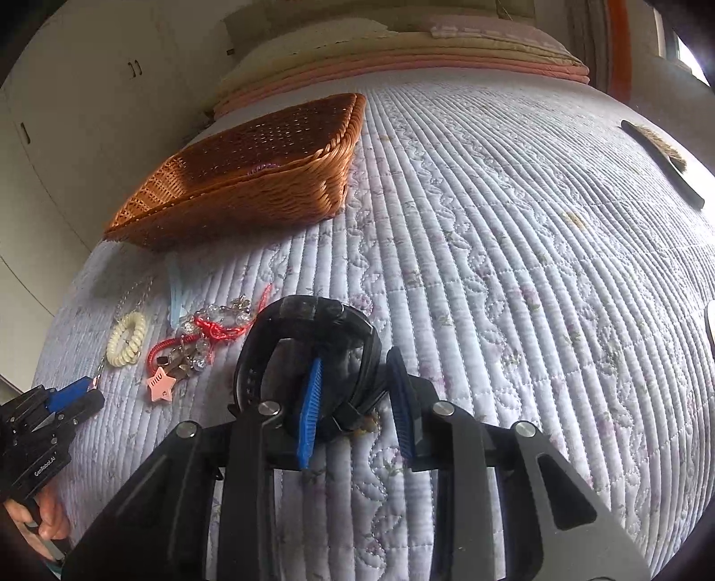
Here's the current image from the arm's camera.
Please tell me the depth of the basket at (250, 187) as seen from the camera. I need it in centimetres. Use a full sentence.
The z-distance from the camera to the basket at (250, 187) is 15.1 centimetres.

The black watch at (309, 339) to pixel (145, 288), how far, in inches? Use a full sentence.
From the black watch at (309, 339) to pixel (145, 288) it is 8.4 inches.

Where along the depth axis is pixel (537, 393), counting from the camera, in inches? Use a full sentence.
The distance from the camera to pixel (537, 393) is 4.0 inches.

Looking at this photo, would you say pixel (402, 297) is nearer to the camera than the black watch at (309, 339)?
no

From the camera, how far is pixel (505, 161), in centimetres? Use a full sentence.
The camera is separated from pixel (505, 161) by 22.1 centimetres.

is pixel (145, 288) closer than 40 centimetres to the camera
yes

